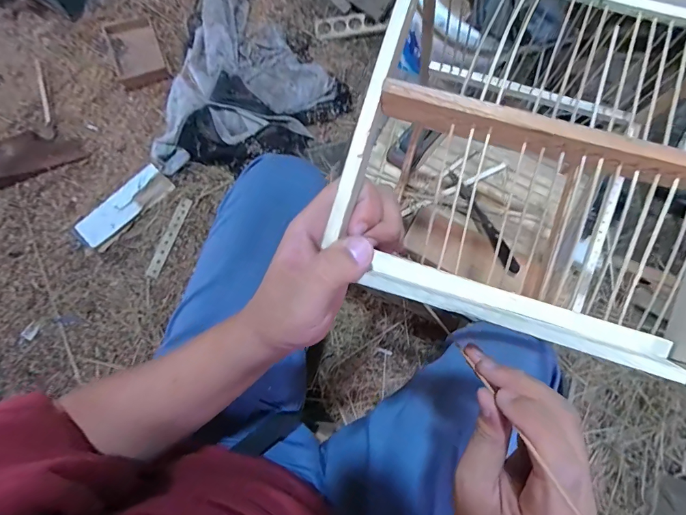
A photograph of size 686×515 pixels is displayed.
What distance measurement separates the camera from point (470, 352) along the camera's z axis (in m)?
0.252

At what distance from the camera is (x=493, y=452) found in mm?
217

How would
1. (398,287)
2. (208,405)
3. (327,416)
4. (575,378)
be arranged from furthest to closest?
(575,378), (327,416), (208,405), (398,287)

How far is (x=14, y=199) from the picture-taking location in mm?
968

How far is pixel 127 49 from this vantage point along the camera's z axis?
3.359 feet

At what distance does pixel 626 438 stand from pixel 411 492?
2.213 ft

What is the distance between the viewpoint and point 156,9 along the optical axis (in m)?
1.061

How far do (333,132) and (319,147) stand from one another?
65 millimetres

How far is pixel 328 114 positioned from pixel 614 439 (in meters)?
1.036

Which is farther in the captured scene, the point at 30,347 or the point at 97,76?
the point at 97,76

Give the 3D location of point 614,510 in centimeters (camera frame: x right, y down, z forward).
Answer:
(55.3, 51.3, 72.5)

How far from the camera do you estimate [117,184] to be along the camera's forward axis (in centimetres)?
96.5

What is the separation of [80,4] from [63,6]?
0.038 metres

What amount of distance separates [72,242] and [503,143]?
1.014 metres

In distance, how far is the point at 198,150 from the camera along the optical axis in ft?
3.137

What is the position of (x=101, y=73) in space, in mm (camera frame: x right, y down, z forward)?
(-594, -460, 1035)

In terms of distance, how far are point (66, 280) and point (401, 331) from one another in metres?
0.758

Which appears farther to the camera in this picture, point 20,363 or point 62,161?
point 62,161

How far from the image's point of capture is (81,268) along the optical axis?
3.076 feet

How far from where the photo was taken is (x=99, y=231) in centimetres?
94.1

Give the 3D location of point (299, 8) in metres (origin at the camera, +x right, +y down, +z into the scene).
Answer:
(-0.115, -0.699, 1.102)

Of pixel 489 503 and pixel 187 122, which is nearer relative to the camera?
pixel 489 503

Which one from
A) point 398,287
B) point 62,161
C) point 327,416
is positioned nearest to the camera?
point 398,287
